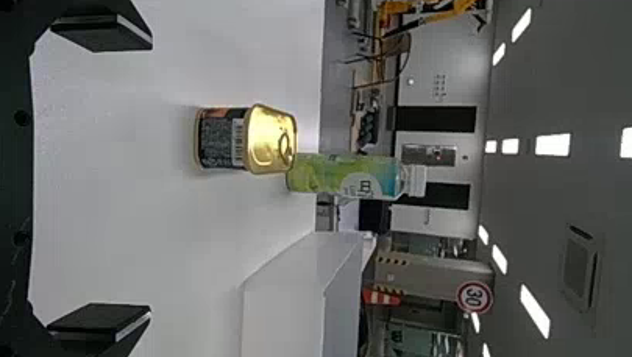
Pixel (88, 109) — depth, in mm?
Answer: About 184 millimeters.
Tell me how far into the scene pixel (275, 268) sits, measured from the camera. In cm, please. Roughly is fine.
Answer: About 40 centimeters.
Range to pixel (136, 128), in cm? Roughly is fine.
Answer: About 22 centimeters.
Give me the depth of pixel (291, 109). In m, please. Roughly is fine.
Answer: About 0.47 meters.
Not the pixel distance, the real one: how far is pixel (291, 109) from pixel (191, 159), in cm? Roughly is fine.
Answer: About 22 centimeters.
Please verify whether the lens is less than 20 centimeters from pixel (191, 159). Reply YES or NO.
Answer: NO.
